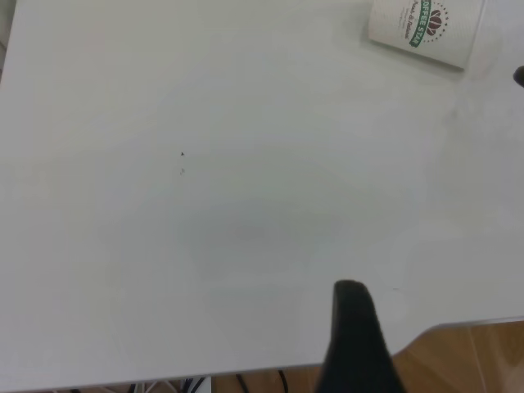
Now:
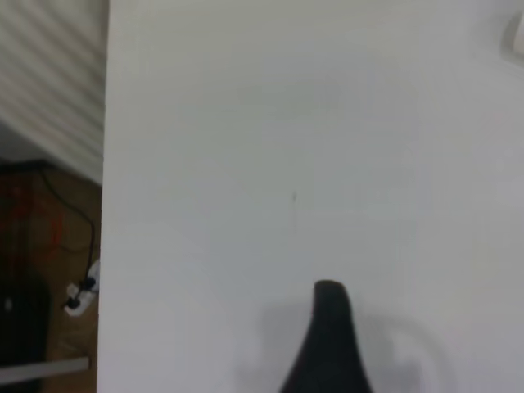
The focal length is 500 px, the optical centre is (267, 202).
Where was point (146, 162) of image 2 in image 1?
[39, 118]
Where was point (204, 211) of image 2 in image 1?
[94, 162]
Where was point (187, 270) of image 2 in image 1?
[70, 215]
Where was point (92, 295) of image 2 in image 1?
out of view
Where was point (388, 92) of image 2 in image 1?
[273, 69]
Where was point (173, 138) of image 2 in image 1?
[70, 98]
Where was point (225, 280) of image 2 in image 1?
[110, 223]
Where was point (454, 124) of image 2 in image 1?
[328, 94]
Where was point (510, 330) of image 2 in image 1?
[375, 258]
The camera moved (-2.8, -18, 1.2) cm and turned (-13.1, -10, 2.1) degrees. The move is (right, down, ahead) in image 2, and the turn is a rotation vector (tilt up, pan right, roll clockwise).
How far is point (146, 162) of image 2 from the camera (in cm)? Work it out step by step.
Match in image 1: (39, 118)
Lens distortion: small
Without the rotation = (39, 118) rotated by (13.1, 10, -2.1) degrees = (122, 10)
Disparity in y = 10 - 162 = -152 px
Pixels from centre = 10 - 202 = -192 px
Depth = (focal length * move down - pixels from centre * move ahead) / disparity = (500 * (-18) - (-192) * 1.2) / (-152) = (-9000 - (-230.4)) / (-152) = -8769.6 / (-152) = 57.7 cm
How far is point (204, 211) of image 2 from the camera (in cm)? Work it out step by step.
Match in image 1: (94, 162)
Lens distortion: small
Without the rotation = (94, 162) rotated by (13.1, 10, -2.1) degrees = (179, 52)
Disparity in y = 52 - 211 = -159 px
Pixels from centre = 52 - 202 = -150 px
Depth = (focal length * move down - pixels from centre * move ahead) / disparity = (500 * (-18) - (-150) * 1.2) / (-159) = (-9000 - (-180)) / (-159) = -8820 / (-159) = 55.5 cm
